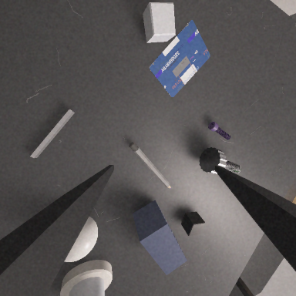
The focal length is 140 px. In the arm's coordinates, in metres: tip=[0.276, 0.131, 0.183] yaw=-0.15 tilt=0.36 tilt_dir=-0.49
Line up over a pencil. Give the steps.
Pencil: pixel (149, 164)
Spot straight below the gripper: (137, 135)
Offset right in the picture ≈ 0.016 m
Offset up in the picture ≈ -0.049 m
Picture right, in the arm's axes = (cos(yaw), sin(yaw)) = (cos(-0.15), sin(-0.15)) = (0.989, -0.149)
Picture up, in the arm's axes = (-sin(yaw), cos(yaw)) = (0.149, 0.989)
Move = offset right × picture right + offset up × picture up = 0.016 × (0.989, -0.149) + (-0.049) × (0.149, 0.989) = (0.009, -0.051) m
Target = tip + move = (0.276, 0.131) + (0.009, -0.051) = (0.285, 0.080) m
Length of the move = √(0.009² + (-0.051)²) = 0.052 m
Lined up to begin with (within 0.02 m)? 0.052 ≥ 0.02, so no
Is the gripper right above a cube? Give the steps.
Cube: pixel (193, 224)
Spot straight below the gripper: (137, 135)
Offset right in the picture ≈ 0.106 m
Offset up in the picture ≈ -0.195 m
Picture right, in the arm's axes = (cos(yaw), sin(yaw)) = (cos(-0.15), sin(-0.15)) = (0.989, -0.149)
Picture up, in the arm's axes = (-sin(yaw), cos(yaw)) = (0.149, 0.989)
Move = offset right × picture right + offset up × picture up = 0.106 × (0.989, -0.149) + (-0.195) × (0.149, 0.989) = (0.076, -0.209) m
Target = tip + move = (0.276, 0.131) + (0.076, -0.209) = (0.352, -0.078) m
Length of the move = √(0.076² + (-0.209)²) = 0.222 m
Lined up (within 0.02 m)? 0.222 ≥ 0.02, so no
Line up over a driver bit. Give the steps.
Driver bit: pixel (52, 133)
Spot straight below the gripper: (137, 135)
Offset right in the picture ≈ -0.105 m
Offset up in the picture ≈ 0.013 m
Picture right, in the arm's axes = (cos(yaw), sin(yaw)) = (cos(-0.15), sin(-0.15)) = (0.989, -0.149)
Picture up, in the arm's axes = (-sin(yaw), cos(yaw)) = (0.149, 0.989)
Move = offset right × picture right + offset up × picture up = -0.105 × (0.989, -0.149) + 0.013 × (0.149, 0.989) = (-0.102, 0.029) m
Target = tip + move = (0.276, 0.131) + (-0.102, 0.029) = (0.174, 0.160) m
Length of the move = √((-0.102)² + 0.029²) = 0.106 m
Lined up to begin with (within 0.02 m)? 0.106 ≥ 0.02, so no
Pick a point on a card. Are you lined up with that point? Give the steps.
Card: pixel (180, 59)
Spot straight below the gripper: (137, 135)
Offset right in the picture ≈ 0.065 m
Offset up in the picture ≈ 0.106 m
Picture right, in the arm's axes = (cos(yaw), sin(yaw)) = (cos(-0.15), sin(-0.15)) = (0.989, -0.149)
Picture up, in the arm's axes = (-sin(yaw), cos(yaw)) = (0.149, 0.989)
Move = offset right × picture right + offset up × picture up = 0.065 × (0.989, -0.149) + 0.106 × (0.149, 0.989) = (0.080, 0.095) m
Target = tip + move = (0.276, 0.131) + (0.080, 0.095) = (0.356, 0.226) m
Length of the move = √(0.080² + 0.095²) = 0.124 m
Lined up (within 0.02 m)? 0.124 ≥ 0.02, so no
